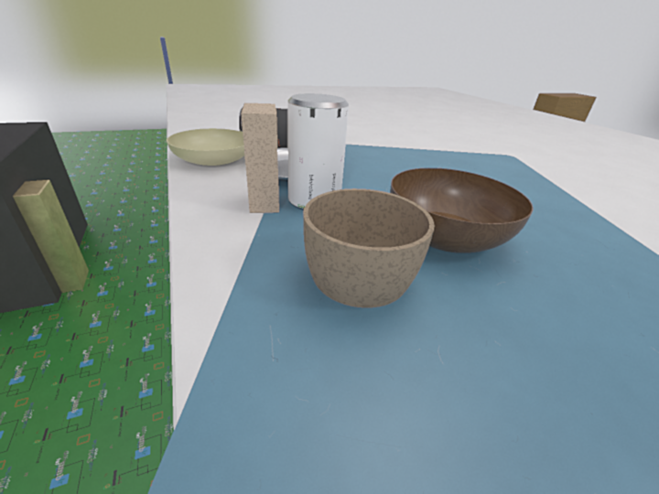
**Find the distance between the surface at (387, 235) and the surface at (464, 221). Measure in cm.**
6.9

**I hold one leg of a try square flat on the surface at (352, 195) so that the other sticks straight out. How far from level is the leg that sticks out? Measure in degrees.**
3

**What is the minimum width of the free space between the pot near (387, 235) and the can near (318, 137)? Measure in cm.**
7.0

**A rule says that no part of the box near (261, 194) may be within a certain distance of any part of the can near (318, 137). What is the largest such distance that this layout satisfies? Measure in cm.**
1.3

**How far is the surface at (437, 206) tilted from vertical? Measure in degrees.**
49

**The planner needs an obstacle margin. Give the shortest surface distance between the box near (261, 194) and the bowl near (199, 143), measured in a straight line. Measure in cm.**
8.8

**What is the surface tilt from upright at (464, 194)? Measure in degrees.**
28

